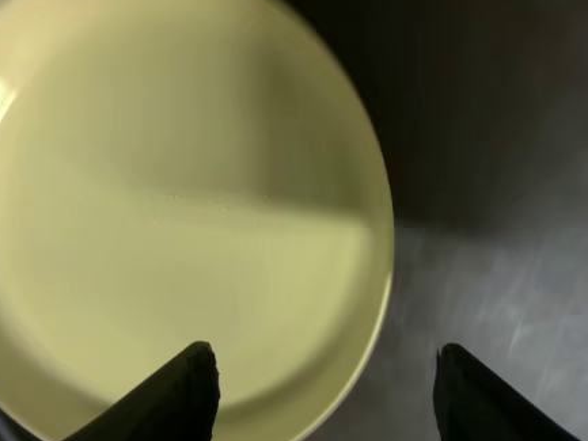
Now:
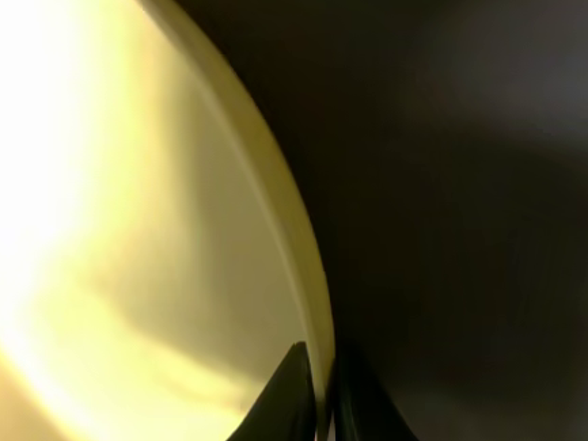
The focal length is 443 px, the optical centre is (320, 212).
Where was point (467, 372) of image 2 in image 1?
[461, 229]
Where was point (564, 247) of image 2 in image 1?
[535, 164]
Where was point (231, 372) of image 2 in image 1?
[285, 219]
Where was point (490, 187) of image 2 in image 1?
[510, 127]
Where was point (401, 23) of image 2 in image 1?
[496, 32]
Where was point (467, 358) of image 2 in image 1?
[464, 221]
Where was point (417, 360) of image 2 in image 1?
[432, 220]
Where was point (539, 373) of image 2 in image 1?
[501, 232]
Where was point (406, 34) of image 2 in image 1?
[496, 38]
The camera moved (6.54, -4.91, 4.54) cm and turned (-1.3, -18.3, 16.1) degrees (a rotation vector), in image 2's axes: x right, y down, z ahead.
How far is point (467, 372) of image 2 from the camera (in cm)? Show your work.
Same point in image 1: (461, 229)
Lens distortion: small
With the camera's turn undone = (461, 229) rotated by (1.3, 18.3, -16.1) degrees = (637, 152)
Disparity in y = 152 − 372 = -220 px
Pixels from centre = 152 − 212 = -60 px
Depth = (focal length × move down − pixels from centre × move ahead) / disparity = (443 × (-4.91) − (-60) × 4.54) / (-220) = (-2175.13 − (-272.4)) / (-220) = -1902.73 / (-220) = 8.6 cm
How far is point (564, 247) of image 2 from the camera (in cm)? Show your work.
Same point in image 1: (535, 164)
Lens distortion: small
With the camera's turn undone = (535, 164) rotated by (1.3, 18.3, -16.1) degrees = (718, 45)
Disparity in y = 45 − 247 = -202 px
Pixels from centre = 45 − 212 = -167 px
Depth = (focal length × move down − pixels from centre × move ahead) / disparity = (443 × (-4.91) − (-167) × 4.54) / (-202) = (-2175.13 − (-758.18)) / (-202) = -1416.95 / (-202) = 7.0 cm
